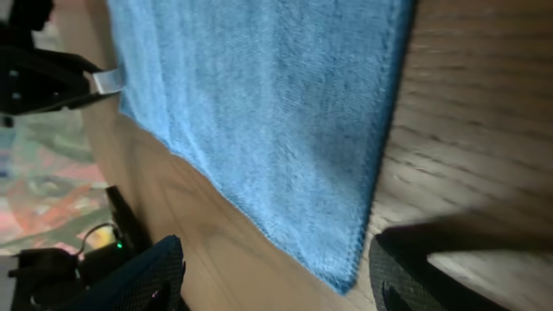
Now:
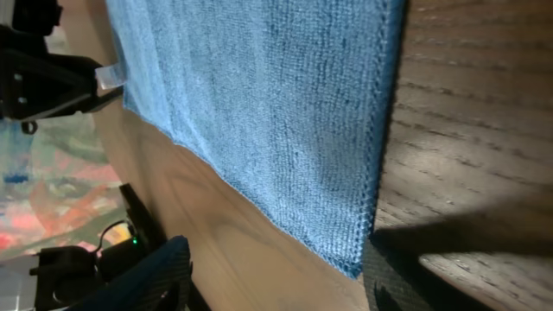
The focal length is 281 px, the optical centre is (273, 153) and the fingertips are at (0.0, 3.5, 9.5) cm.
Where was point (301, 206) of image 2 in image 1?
[296, 224]
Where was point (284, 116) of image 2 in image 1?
[286, 142]
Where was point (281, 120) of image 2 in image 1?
[283, 145]
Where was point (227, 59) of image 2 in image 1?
[233, 82]
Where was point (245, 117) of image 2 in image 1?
[247, 138]
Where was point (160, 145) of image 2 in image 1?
[154, 152]
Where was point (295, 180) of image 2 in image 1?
[293, 200]
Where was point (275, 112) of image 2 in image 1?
[277, 137]
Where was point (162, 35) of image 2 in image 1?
[167, 50]
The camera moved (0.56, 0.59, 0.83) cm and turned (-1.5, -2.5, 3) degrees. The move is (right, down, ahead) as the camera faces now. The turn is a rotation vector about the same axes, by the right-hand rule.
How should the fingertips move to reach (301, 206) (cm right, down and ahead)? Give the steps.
In image 1: (296, 224)
Lens distortion: small
Without the rotation = (296, 224) rotated by (1.5, 2.5, -3) degrees = (312, 215)
Parallax in x = 312 − 301 = 11 px
Pixels from centre = 312 − 273 = 39 px
Depth = (focal length × move right − pixels from centre × move ahead) / parallax = (281 × 0.56 − 39 × 0.83) / 11 = (157.36 − 32.37) / 11 = 124.99 / 11 = 11.4 cm
Right of the camera = (x − centre x) × depth / focal length = (301 − 273) × 11.4 / 281 = 1.1 cm
Down from the camera = (y − centre y) × depth / focal length = (206 − 153) × 11.4 / 281 = 2.2 cm
From the fingertips = (right, down, depth) − fingertips = (1.1, 2.2, 11.4) − (0.0, 3.5, 9.5) = (1.1, -1.3, 1.9) cm
Between the fingers? no
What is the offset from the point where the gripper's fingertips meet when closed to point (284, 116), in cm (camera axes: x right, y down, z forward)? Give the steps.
In image 1: (286, 142)
Lens distortion: small
Without the rotation = (286, 142) rotated by (1.5, 2.5, -3) degrees = (298, 134)
Parallax in y = 134 − 116 = 18 px
Pixels from centre = 134 − 153 = -19 px
Depth = (focal length × move down − pixels from centre × move ahead) / parallax = (281 × 0.59 − (-19) × 0.83) / 18 = (165.79 − (-15.77)) / 18 = 181.56 / 18 = 10.1 cm
Right of the camera = (x − centre x) × depth / focal length = (284 − 273) × 10.1 / 281 = 0.4 cm
Down from the camera = (y − centre y) × depth / focal length = (116 − 153) × 10.1 / 281 = -1.3 cm
From the fingertips = (right, down, depth) − fingertips = (0.4, -1.3, 10.1) − (0.0, 3.5, 9.5) = (0.4, -4.8, 0.6) cm
Between the fingers? no
